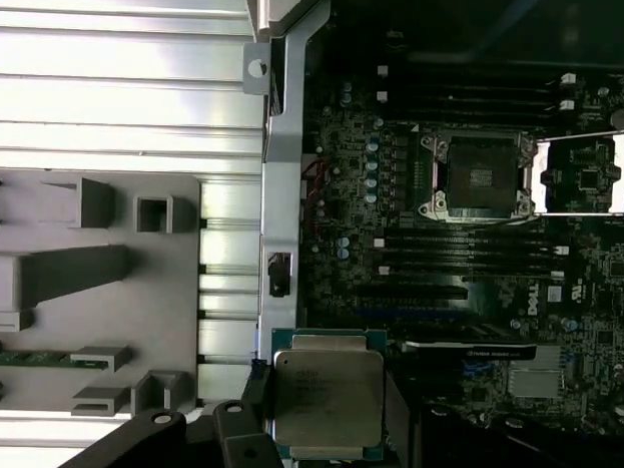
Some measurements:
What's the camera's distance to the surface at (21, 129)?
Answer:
13.3 in
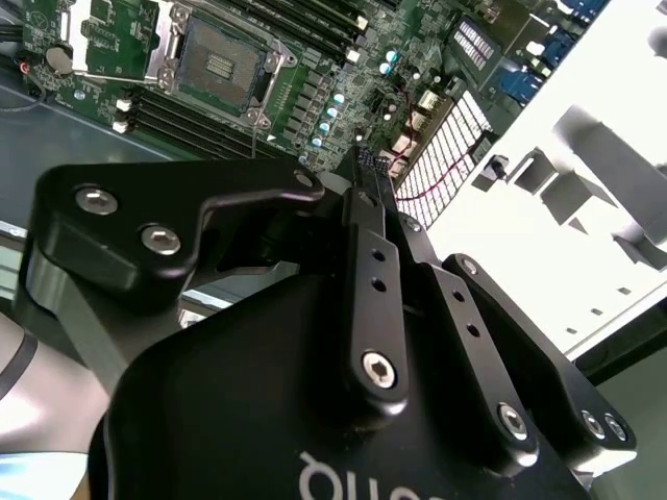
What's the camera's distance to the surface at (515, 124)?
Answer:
7.1 in
